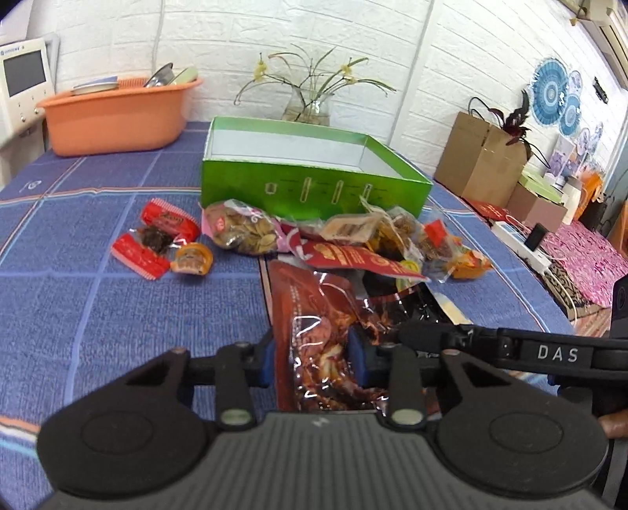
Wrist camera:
The green box near 310,188 sits deeper in the scene than the blue tablecloth near 98,298, by 13 cm.
The z-distance from the camera to the reddish-brown snack bag near 314,334 is 13 cm.
The spot at pixel 496,357 lies at roughly 12 cm from the camera.
The scene depth at the spot at pixel 157,447 is 4 cm.
The estimated distance from the green box near 310,188 to the reddish-brown snack bag near 314,334 is 21 cm.
When the spot at pixel 324,85 and the spot at pixel 450,222 are compared by distance to the camera, the closer is the spot at pixel 450,222.
